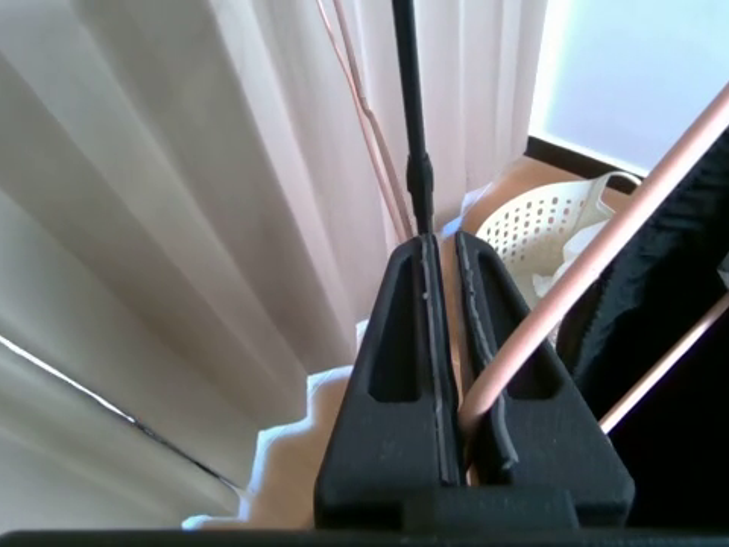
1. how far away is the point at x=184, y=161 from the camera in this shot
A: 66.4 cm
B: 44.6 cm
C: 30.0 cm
A
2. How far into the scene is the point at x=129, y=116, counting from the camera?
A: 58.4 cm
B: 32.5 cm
A
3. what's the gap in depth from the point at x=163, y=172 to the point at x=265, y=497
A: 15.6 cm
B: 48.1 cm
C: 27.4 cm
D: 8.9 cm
B
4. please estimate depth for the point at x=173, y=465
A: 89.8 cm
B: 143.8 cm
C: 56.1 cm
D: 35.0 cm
A
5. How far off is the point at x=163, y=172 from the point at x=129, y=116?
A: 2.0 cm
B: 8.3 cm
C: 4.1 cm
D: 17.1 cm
B
